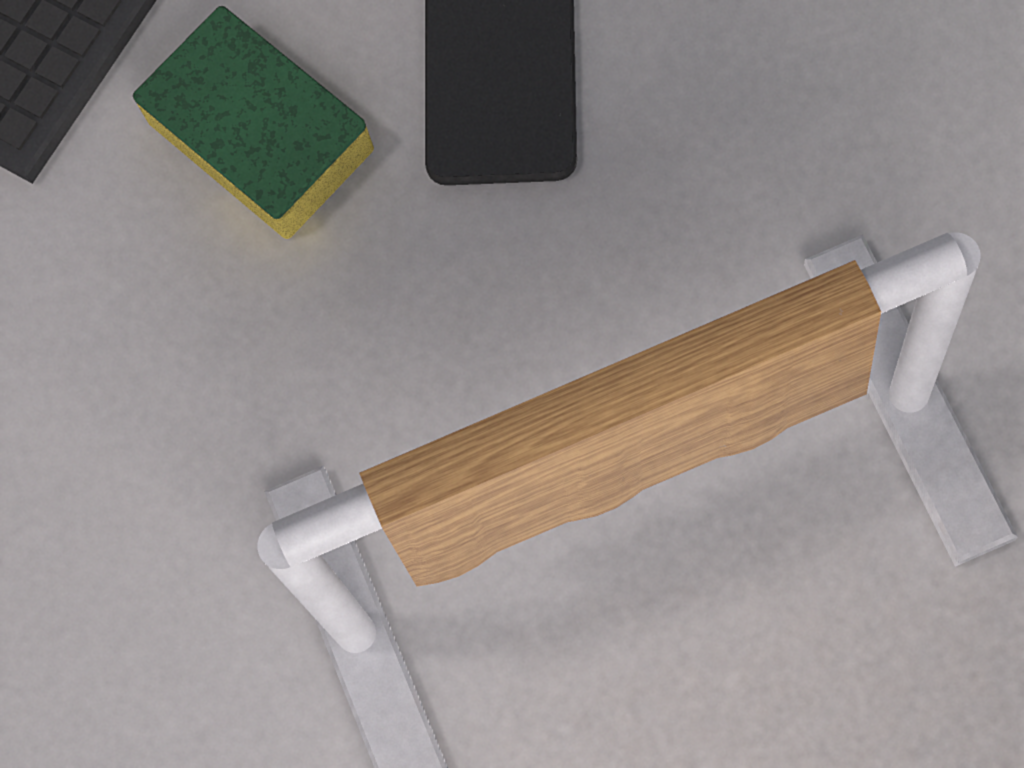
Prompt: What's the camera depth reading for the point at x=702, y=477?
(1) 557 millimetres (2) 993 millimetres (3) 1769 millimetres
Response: (2) 993 millimetres

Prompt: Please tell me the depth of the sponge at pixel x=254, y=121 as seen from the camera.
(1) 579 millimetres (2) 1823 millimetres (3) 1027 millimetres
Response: (3) 1027 millimetres

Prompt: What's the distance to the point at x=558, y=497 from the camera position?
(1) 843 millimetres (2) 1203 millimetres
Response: (1) 843 millimetres

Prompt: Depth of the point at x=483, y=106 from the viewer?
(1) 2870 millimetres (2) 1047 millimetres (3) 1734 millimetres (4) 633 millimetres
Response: (2) 1047 millimetres

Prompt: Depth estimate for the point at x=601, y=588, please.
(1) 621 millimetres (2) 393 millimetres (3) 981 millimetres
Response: (3) 981 millimetres

